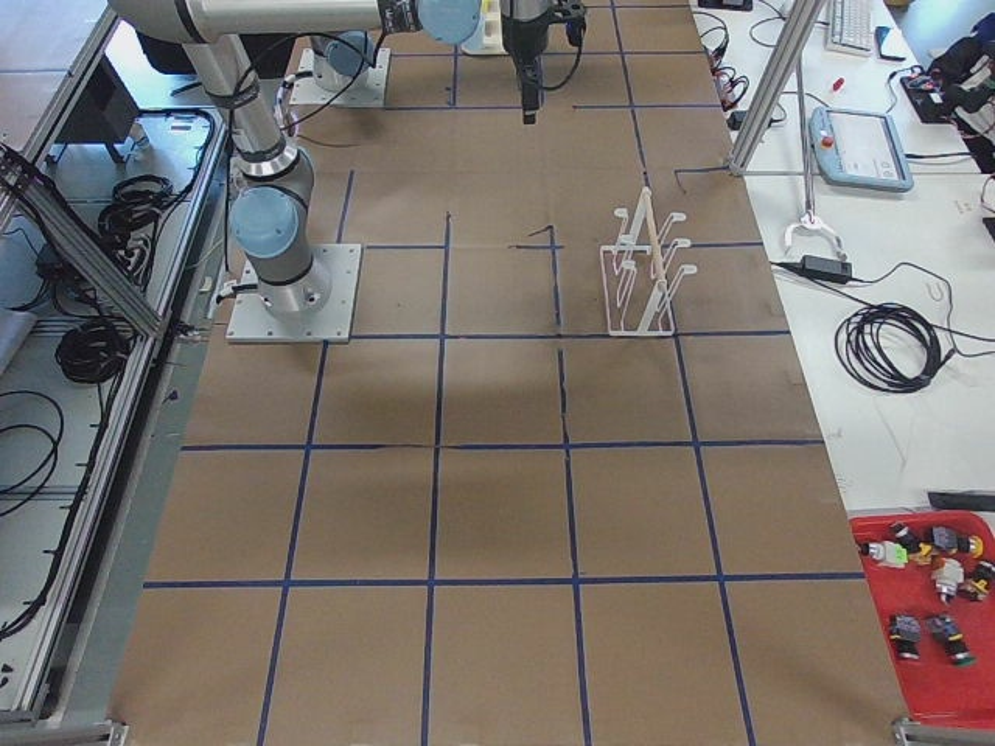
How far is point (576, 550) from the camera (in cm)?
96.9
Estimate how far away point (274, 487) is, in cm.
102.8
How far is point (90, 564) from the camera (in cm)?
173.1
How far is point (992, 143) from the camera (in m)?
1.788
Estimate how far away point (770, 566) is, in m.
0.952
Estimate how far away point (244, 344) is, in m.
1.179
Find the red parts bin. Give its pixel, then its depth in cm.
(932, 572), 100.1 cm
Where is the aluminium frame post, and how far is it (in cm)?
(796, 36), 110.4 cm
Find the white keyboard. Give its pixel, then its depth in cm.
(854, 33), 176.6 cm
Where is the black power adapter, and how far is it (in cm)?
(837, 269), 133.0 cm
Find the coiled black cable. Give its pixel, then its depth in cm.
(886, 347), 123.3 cm
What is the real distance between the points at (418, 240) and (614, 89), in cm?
73.6
